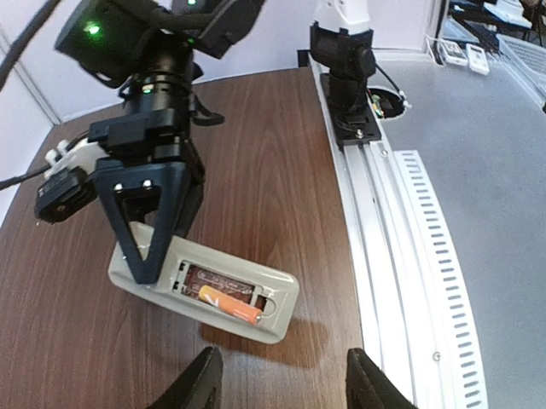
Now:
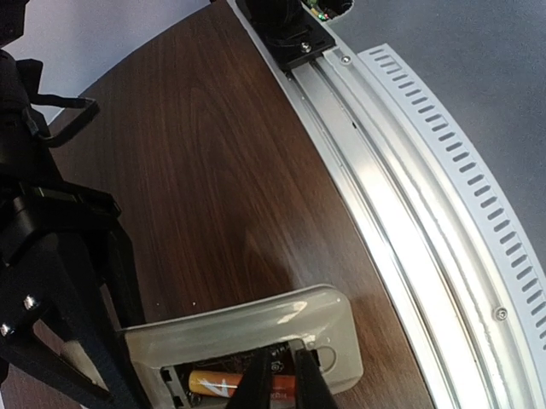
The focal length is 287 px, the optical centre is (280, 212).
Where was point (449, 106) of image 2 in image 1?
[443, 208]
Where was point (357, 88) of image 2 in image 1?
[385, 175]
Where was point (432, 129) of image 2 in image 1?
[426, 220]
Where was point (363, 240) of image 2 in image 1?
[354, 276]
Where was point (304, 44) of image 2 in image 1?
[359, 131]
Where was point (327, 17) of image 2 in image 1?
[382, 114]
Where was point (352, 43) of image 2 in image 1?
[393, 142]
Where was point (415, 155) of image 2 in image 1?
[408, 233]
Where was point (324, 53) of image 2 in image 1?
[371, 142]
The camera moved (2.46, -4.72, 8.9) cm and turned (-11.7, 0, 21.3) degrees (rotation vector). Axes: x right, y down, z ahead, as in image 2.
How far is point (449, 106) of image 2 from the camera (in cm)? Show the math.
In image 1: (443, 208)
Lens distortion: too large to triangulate
Depth ≈ 22.2 cm
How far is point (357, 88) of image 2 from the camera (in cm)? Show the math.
In image 1: (385, 175)
Lens distortion: too large to triangulate
Depth ≈ 25.4 cm
